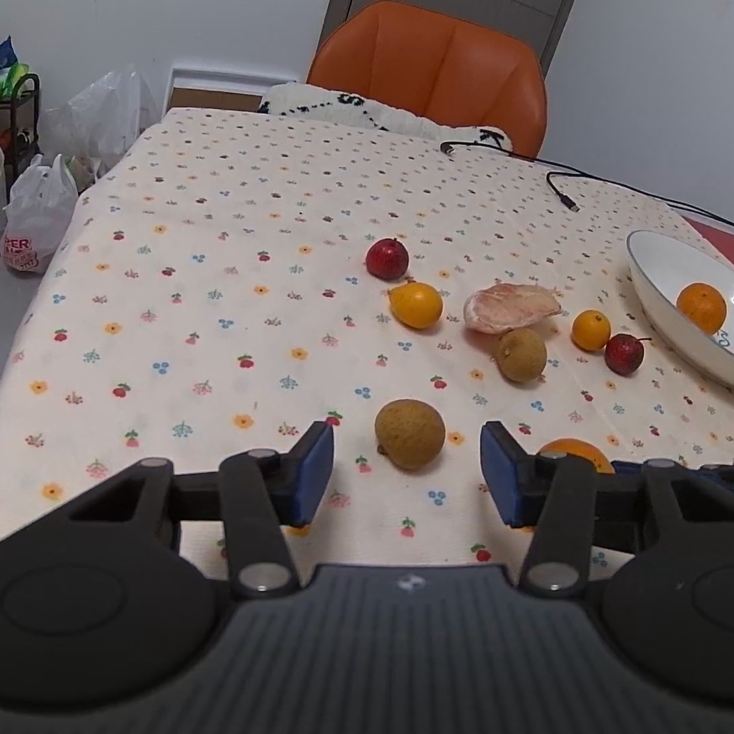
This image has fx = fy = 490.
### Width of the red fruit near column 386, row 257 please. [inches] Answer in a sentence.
The red fruit near column 386, row 257 is roughly 1.0 in across.

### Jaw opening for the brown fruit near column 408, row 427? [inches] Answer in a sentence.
The brown fruit near column 408, row 427 is approximately 1.1 in in width.

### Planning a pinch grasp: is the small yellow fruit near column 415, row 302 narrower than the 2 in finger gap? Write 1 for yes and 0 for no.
1

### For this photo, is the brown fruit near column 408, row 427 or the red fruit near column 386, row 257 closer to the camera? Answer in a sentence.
Of the brown fruit near column 408, row 427 and the red fruit near column 386, row 257, nearest the camera position is the brown fruit.

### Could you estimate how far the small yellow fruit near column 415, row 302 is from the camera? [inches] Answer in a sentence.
Along the camera's viewing axis, the small yellow fruit near column 415, row 302 is 10.2 in out.

